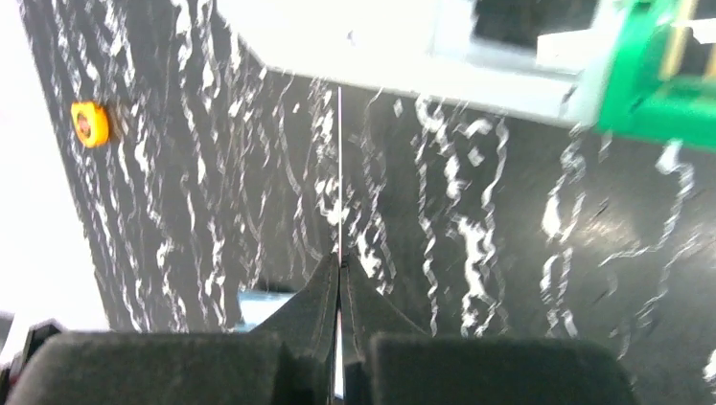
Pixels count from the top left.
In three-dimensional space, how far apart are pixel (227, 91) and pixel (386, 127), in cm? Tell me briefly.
The 3D distance between pixel (227, 91) and pixel (386, 127) comes to 18.5 centimetres.

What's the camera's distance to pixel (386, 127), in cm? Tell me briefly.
The range from the camera to pixel (386, 127) is 32.9 centimetres.

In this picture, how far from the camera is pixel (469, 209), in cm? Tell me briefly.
In this image, the depth of pixel (469, 209) is roughly 31.0 centimetres.

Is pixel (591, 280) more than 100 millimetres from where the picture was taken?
Yes

